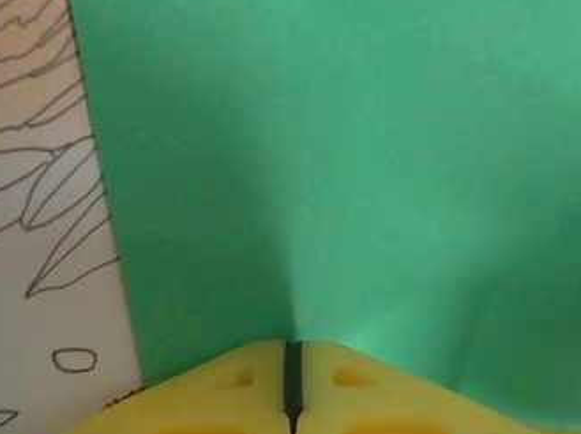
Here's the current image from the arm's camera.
| the green sheet at (x=384, y=55) distance from fingertips | 1.8 inches |
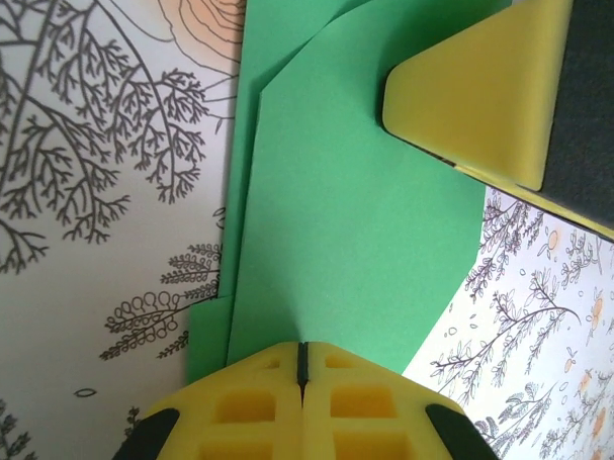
| the green paper at (x=361, y=232) distance from fingertips | 1.4 inches |
